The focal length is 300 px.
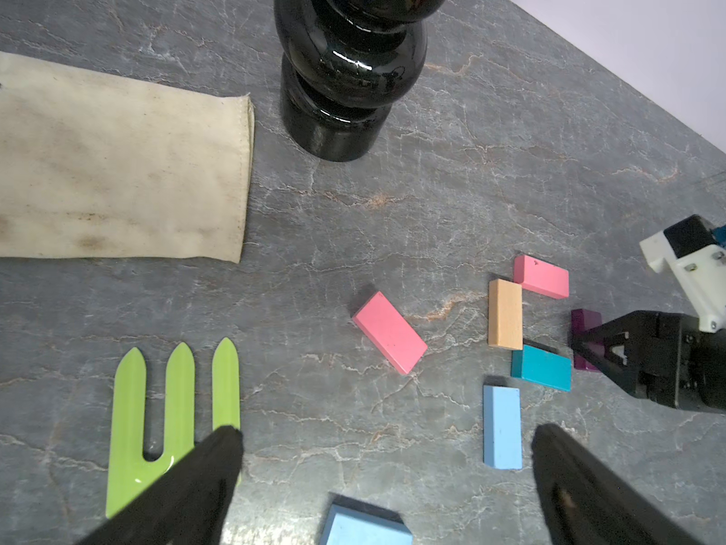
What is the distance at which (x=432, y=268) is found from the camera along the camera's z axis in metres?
0.284

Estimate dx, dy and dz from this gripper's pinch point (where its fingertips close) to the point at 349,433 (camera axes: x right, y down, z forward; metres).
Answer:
(-0.015, 0.064, 0.137)

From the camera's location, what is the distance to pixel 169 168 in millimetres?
231

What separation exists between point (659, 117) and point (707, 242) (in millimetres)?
426

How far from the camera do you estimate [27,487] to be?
17.9 cm

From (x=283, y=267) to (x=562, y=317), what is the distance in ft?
0.961

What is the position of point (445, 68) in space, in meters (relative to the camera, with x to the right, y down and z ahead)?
(0.096, -0.221, 0.345)

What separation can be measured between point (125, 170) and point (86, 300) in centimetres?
8.6

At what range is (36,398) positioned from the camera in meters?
0.188

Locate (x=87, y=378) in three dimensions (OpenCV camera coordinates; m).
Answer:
(-0.166, 0.060, 0.196)

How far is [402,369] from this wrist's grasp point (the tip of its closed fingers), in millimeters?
149

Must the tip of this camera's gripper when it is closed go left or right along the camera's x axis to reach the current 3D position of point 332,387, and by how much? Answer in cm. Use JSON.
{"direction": "left", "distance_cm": 2.8}

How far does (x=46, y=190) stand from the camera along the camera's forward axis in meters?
0.201

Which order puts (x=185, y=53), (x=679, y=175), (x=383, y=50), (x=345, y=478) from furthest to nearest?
(x=679, y=175), (x=185, y=53), (x=345, y=478), (x=383, y=50)

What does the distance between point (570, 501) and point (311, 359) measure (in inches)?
7.27

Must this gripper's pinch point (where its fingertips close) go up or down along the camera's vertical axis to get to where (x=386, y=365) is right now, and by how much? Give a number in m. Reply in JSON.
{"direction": "down", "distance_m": 0.022}

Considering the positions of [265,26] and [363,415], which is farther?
[265,26]

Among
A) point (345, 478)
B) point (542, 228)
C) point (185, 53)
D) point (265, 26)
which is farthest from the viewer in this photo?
point (542, 228)

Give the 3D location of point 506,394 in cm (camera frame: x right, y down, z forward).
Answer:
(12.7, 10.1, 26.3)

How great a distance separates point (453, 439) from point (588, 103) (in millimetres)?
470

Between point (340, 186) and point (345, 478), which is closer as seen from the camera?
point (345, 478)

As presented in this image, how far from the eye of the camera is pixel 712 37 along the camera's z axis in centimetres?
39.9

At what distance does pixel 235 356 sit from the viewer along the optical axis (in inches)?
8.60

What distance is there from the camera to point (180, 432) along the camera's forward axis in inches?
7.87

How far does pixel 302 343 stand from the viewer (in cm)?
23.6

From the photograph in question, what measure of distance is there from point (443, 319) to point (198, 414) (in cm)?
20.0

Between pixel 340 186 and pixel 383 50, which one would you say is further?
pixel 340 186
